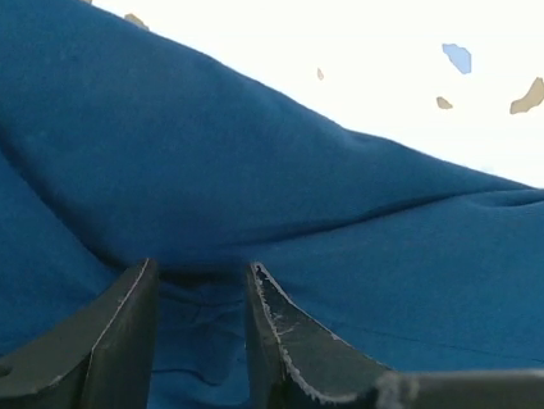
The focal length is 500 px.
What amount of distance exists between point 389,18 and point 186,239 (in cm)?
10.8

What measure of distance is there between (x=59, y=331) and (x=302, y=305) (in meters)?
0.094

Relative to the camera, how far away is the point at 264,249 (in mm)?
165

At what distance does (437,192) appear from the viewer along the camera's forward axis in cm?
17.6

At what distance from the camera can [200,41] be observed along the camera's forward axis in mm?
167

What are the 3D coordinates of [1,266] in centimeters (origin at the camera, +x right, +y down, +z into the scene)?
(-8.3, 1.9, 14.7)

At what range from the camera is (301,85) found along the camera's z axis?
0.584ft

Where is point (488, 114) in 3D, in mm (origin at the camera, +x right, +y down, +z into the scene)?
(83, -35, 198)

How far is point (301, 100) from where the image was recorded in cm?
17.9

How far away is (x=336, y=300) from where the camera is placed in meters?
0.171

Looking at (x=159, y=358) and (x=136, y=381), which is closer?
(x=136, y=381)

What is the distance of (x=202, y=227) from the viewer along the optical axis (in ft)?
0.519

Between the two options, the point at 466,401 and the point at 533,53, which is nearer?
the point at 466,401

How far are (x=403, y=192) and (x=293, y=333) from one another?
0.093 metres

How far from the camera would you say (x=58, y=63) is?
14.1 centimetres

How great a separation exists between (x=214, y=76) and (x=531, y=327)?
5.64 inches

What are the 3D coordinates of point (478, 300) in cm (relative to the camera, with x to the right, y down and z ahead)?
(7.1, 3.3, 18.1)

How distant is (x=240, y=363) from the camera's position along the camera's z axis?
0.175 metres

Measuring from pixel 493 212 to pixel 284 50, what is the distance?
9.1 centimetres

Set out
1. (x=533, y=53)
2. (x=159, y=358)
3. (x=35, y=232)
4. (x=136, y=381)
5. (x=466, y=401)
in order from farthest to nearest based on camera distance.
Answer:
(x=533, y=53), (x=159, y=358), (x=35, y=232), (x=136, y=381), (x=466, y=401)

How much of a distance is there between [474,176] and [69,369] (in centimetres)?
15.4

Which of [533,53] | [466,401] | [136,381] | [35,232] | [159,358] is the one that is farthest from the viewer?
[533,53]

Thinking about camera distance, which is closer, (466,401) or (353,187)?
(466,401)
